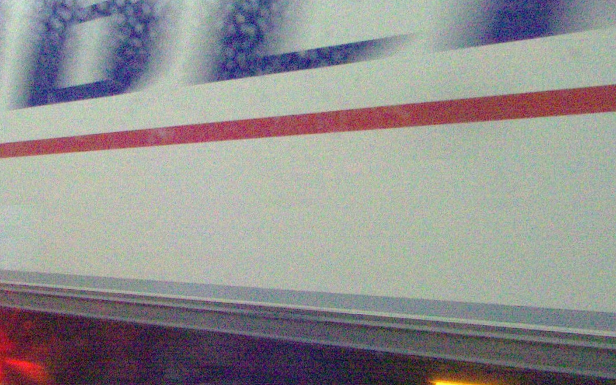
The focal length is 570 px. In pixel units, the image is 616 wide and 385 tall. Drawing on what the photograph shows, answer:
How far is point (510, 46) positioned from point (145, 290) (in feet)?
4.84

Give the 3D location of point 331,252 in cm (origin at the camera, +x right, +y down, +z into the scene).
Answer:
(8, 20, 202)

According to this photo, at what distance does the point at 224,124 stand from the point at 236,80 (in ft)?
0.54

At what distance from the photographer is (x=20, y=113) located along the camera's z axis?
259 cm

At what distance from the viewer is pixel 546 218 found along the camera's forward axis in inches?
70.9

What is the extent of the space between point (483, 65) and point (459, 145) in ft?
0.79

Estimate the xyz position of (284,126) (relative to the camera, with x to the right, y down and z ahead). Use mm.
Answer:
(-91, -228, 2103)

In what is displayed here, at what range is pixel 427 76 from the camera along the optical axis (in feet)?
6.32

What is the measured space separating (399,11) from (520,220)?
74 centimetres

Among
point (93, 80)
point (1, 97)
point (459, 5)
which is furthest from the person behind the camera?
point (1, 97)

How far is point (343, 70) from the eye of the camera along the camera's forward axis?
6.68 feet

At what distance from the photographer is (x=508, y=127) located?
1.87 m

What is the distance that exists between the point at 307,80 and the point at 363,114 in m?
0.24

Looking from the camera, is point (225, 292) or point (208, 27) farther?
point (208, 27)

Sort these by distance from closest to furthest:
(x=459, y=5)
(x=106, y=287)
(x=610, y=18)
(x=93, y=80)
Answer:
(x=610, y=18)
(x=459, y=5)
(x=106, y=287)
(x=93, y=80)

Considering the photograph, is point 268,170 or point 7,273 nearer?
point 268,170

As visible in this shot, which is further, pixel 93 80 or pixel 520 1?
pixel 93 80

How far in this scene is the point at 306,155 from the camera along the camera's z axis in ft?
6.82

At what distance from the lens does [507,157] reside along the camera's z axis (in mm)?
1838

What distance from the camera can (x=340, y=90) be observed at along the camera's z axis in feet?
6.68

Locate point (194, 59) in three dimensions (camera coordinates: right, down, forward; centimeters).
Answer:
(-45, -51, 225)

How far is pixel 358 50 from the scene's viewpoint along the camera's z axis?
2024 millimetres

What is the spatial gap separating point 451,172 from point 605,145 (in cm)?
40
